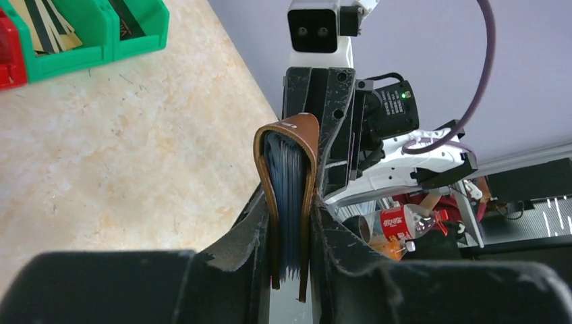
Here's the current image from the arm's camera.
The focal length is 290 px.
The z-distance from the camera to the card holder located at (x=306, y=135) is 119 millimeters.
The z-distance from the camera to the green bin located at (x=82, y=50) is 392 millimeters.
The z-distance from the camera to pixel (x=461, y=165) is 495 millimeters.
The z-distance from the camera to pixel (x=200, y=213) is 536 millimeters.
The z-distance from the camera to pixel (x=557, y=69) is 660 millimeters.
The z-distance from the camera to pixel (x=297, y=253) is 116 millimeters.
